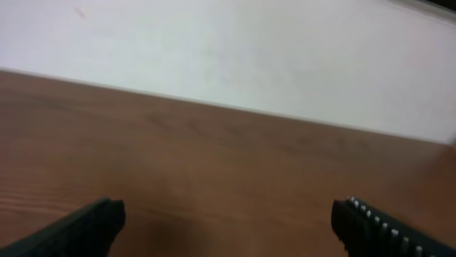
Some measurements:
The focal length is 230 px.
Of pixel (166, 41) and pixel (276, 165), pixel (276, 165) is lower.
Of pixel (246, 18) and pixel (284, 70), pixel (246, 18) is higher.
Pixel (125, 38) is 5.3 inches above the table.
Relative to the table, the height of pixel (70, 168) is 0.0 inches.
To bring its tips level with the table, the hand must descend 11.0 inches.
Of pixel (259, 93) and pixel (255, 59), pixel (255, 59) is higher.
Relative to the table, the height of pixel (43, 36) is 3.8 inches.
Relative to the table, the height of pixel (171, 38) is 6.2 inches.
